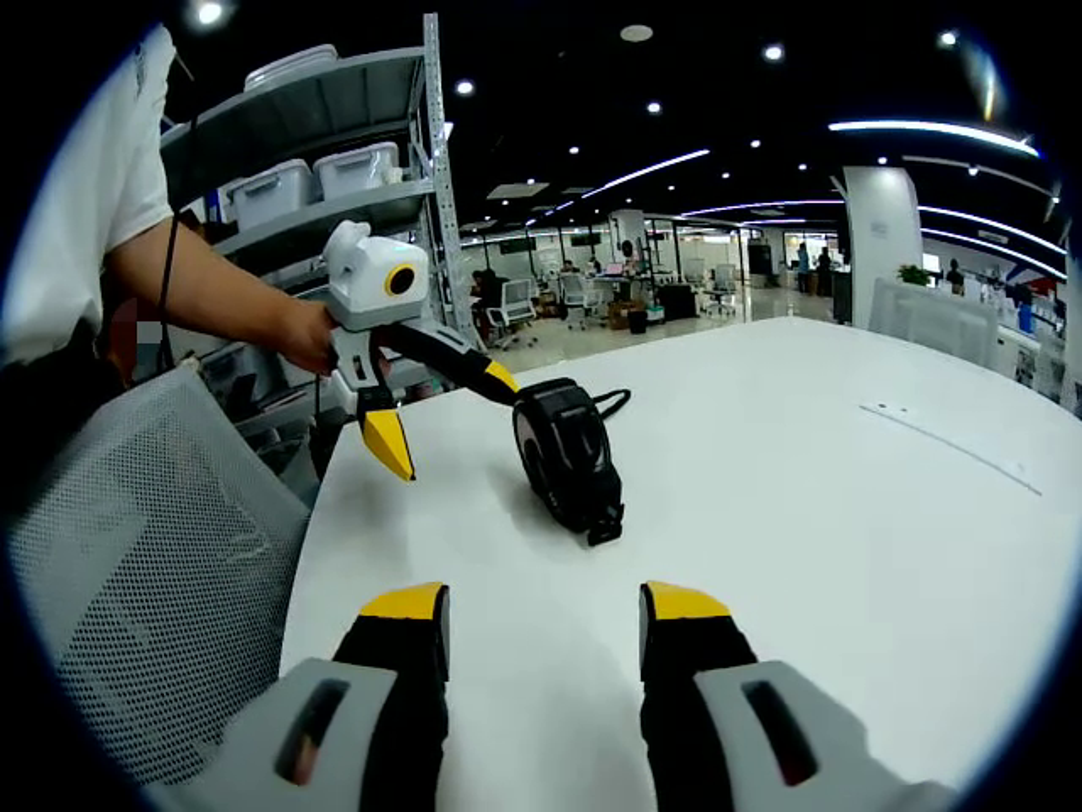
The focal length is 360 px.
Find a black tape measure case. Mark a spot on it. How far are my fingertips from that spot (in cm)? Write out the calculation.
Where the fingertips would meet: at (556, 582), depth ≈ 12.5 cm
Black tape measure case: at (562, 435), depth ≈ 20.6 cm
Forward = object depth - fingertip depth = 20.6 - 12.5 = 8.1 cm
Right of the fingertips ≈ 0.5 cm
Down from the fingertips ≈ -5.2 cm
Straight-line distance = √(forward² + right² + down²) = √(8.1² + 0.5² + (-5.2)²) = 9.6 cm
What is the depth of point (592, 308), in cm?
510.2
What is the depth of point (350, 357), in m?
0.228
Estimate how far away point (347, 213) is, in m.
0.780
